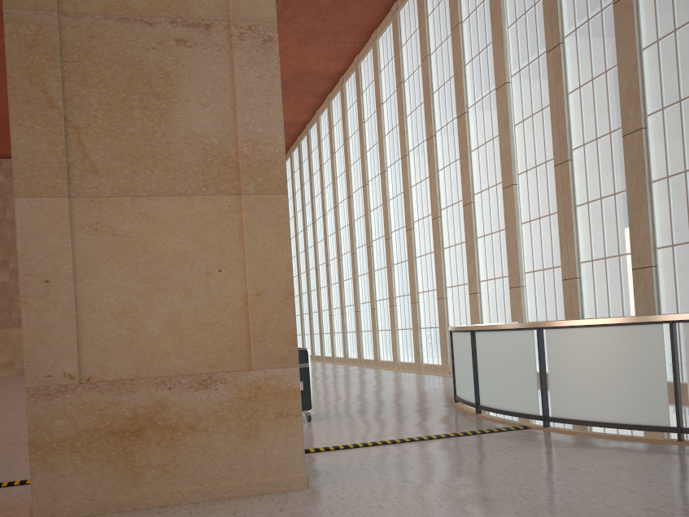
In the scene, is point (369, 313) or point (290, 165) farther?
point (290, 165)

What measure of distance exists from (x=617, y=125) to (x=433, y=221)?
12763 millimetres

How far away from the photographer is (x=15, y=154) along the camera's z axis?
7.96 m

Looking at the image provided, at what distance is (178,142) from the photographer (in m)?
8.48

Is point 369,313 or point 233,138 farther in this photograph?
point 369,313

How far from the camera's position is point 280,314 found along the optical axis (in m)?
8.53

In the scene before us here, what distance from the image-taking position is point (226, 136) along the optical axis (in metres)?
8.63

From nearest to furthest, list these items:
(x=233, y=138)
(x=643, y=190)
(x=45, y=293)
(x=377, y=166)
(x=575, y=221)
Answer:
(x=45, y=293) < (x=233, y=138) < (x=643, y=190) < (x=575, y=221) < (x=377, y=166)

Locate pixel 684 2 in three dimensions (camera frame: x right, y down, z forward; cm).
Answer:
(790, -593, 1725)

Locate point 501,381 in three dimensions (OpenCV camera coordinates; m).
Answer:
(2.86, 2.24, 12.96)

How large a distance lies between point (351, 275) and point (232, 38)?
120 feet

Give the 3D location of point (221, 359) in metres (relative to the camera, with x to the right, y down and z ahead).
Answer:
(-1.43, 1.17, 8.31)

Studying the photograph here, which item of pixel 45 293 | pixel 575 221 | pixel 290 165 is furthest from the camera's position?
pixel 290 165

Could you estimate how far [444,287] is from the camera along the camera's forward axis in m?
30.9

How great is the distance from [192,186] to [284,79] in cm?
3788

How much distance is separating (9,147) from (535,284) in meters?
45.9

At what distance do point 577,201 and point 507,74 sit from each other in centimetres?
610

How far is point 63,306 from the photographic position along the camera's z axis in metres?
7.90

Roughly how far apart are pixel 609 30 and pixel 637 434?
10.9 meters

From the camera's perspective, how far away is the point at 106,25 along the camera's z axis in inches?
331

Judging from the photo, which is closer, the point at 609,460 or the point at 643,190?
the point at 609,460

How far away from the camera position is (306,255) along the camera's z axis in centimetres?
5686

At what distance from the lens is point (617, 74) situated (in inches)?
774
